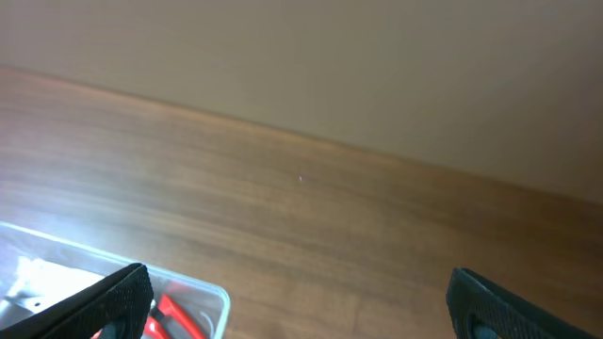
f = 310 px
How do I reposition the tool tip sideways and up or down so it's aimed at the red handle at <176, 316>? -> 16.8cm to the left, then 28.5cm down.
